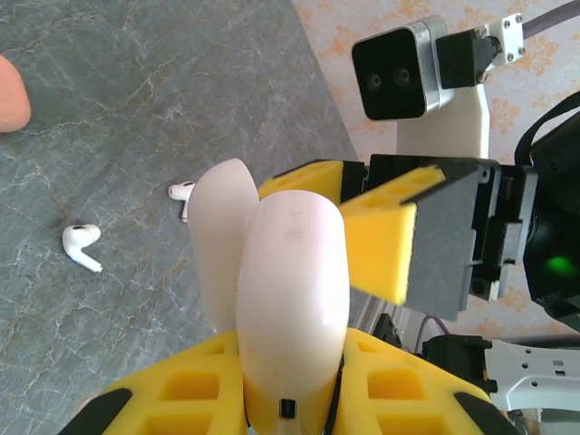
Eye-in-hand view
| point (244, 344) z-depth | 6.4 cm |
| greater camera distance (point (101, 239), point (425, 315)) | point (425, 315) |
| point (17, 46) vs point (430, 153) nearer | point (430, 153) |
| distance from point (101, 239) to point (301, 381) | 21.6 cm |
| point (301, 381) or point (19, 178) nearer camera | point (301, 381) |
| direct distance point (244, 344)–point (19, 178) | 21.2 cm |
